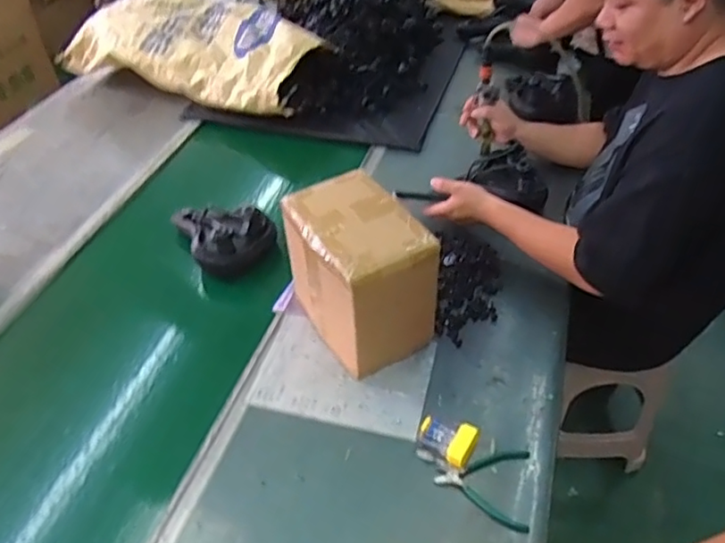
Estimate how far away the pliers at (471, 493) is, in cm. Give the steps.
Edge pixels: (434, 478), (528, 532)
Real size parallel to the image plane ≈ 16.4 cm
Size in the image = sqrt((528 - 434)^2 + (532 - 478)^2) = 108 px
Focal length ≈ 600 px
Distance from the camera = focal length * real size / size in the image = 600 * 16.4 / 108 = 91.1 cm
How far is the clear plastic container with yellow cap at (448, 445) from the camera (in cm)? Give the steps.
Edge pixels: (420, 424), (473, 450)
Real size parallel to the image plane ≈ 9.4 cm
Size in the image = sqrt((473 - 420)^2 + (450 - 424)^2) = 59 px
Distance from the camera = focal length * real size / size in the image = 600 * 9.4 / 59 = 95.6 cm
